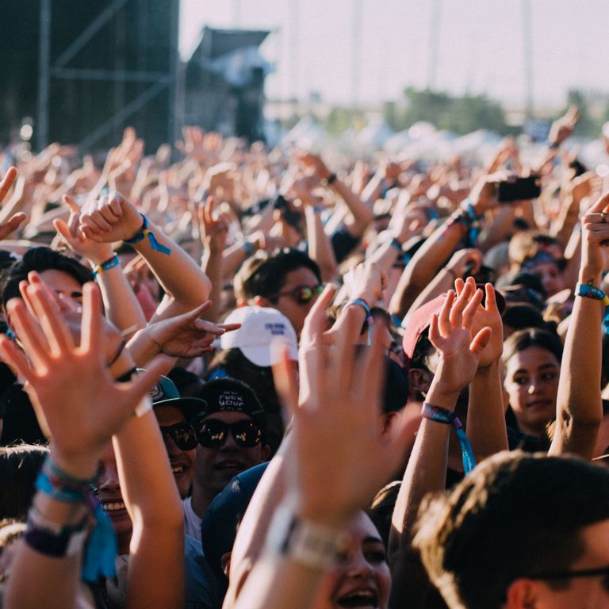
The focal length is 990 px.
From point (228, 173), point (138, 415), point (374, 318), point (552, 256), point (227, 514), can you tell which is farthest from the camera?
point (228, 173)

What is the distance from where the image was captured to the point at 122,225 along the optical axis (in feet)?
11.4

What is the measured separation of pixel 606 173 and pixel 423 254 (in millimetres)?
5501

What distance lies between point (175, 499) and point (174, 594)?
0.23m

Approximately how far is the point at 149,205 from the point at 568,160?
386 centimetres

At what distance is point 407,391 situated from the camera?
3.35 m

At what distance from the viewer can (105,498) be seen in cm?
286

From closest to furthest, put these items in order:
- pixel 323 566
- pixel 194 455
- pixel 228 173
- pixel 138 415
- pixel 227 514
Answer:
pixel 323 566 < pixel 138 415 < pixel 227 514 < pixel 194 455 < pixel 228 173

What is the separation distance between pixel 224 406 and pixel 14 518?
4.18 ft

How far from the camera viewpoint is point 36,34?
66.6 ft

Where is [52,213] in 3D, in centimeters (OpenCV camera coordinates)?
(-171, -62, 673)

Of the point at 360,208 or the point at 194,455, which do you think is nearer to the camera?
the point at 194,455

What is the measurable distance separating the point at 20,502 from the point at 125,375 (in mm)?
517

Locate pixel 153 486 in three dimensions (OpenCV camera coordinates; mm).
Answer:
(-346, 417, 2271)

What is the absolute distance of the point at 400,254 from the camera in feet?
19.2

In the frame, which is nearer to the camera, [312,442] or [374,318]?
[312,442]

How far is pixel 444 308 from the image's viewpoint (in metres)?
2.80

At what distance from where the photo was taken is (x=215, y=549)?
8.88ft

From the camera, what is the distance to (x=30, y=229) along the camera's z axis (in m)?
7.10

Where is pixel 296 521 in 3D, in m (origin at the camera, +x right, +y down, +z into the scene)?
(-0.01, 0.32, 1.46)

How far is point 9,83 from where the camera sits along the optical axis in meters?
20.9

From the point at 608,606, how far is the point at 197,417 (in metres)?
1.86

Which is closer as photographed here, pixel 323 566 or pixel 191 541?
pixel 323 566
